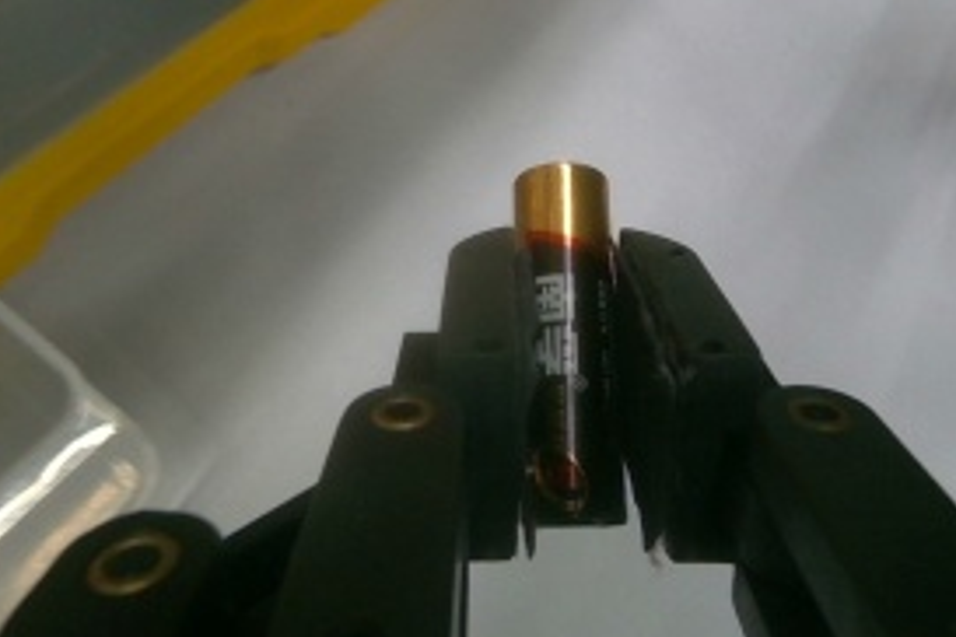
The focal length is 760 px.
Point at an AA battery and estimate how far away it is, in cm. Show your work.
Position in the image: (562, 232)
Endpoints: (563, 162), (576, 522)
Size in pixels = sqrt((576 - 563)**2 + (522 - 162)**2) = 360 px
Real size ~ 4.4 cm
Distance = focal length * real size / size in pixels = 760 * 4.4 / 360 = 9.3 cm
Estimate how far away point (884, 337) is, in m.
0.262
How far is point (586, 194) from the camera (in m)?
0.097
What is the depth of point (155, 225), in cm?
22.2
